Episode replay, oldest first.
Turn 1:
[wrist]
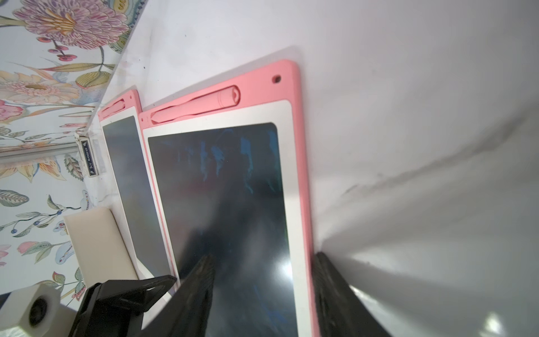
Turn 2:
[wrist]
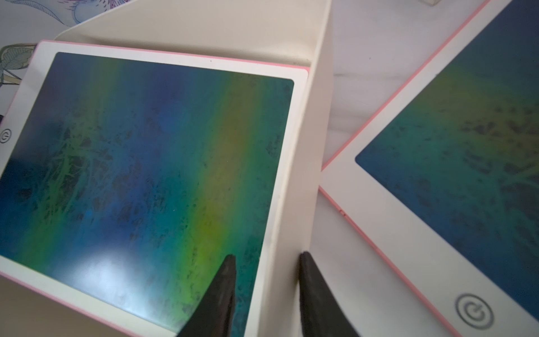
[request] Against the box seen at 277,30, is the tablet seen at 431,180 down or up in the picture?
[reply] down
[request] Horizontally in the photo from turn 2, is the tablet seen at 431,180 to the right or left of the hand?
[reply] right
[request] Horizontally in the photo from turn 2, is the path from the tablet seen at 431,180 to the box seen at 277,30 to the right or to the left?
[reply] left
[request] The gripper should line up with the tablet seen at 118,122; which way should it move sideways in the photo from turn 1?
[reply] left
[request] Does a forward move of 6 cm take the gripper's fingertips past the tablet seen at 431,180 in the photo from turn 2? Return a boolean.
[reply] true
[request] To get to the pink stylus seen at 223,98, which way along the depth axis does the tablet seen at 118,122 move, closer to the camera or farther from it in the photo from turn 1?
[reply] closer
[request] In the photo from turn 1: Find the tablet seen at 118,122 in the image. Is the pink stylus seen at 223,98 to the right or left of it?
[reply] right
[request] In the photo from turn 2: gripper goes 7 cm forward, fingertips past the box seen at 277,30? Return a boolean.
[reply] false
